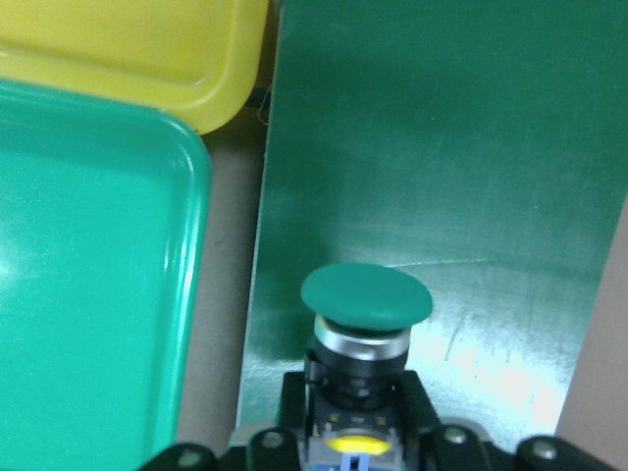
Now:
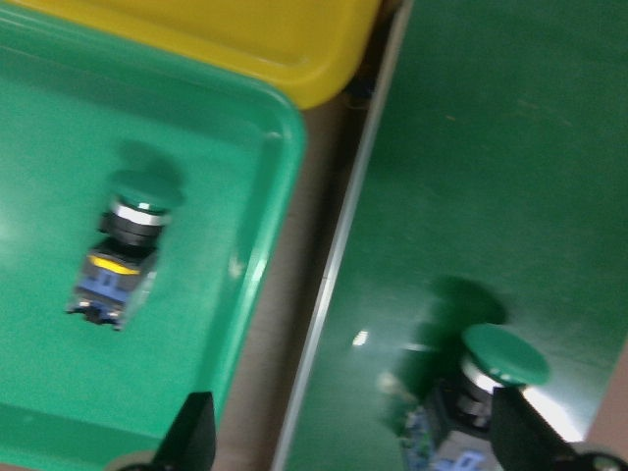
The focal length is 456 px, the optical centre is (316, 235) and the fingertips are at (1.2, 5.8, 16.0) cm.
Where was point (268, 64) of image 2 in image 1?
[169, 88]
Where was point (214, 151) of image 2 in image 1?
[126, 185]
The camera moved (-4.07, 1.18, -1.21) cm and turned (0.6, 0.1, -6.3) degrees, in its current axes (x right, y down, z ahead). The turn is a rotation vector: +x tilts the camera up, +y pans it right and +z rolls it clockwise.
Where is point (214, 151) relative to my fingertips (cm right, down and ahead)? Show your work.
Match in image 1: (126, 185)
Lens distortion: small
Corrected for the turn = (126, 185) rotated by (-0.6, -0.1, 6.3) degrees = (132, 169)
Disparity in x = 132 - 214 = -82 px
Pixels from centre = 132 - 316 = -184 px
Depth = (focal length * move right - pixels from centre * move ahead) / disparity = (456 * (-4.07) - (-184) * (-1.21)) / (-82) = (-1855.92 - 222.64) / (-82) = -2078.56 / (-82) = 25.3 cm
Right of the camera = (x - centre x) * depth / focal length = (214 - 316) * 25.3 / 456 = -5.7 cm
Down from the camera = (y - centre y) * depth / focal length = (151 - 235) * 25.3 / 456 = -4.7 cm
From the fingertips = (right, down, depth) - fingertips = (-5.7, -4.7, 25.3) - (1.2, 5.8, 16.0) = (-6.9, -10.5, 9.3) cm
Would closing now pinch that exact spot? no
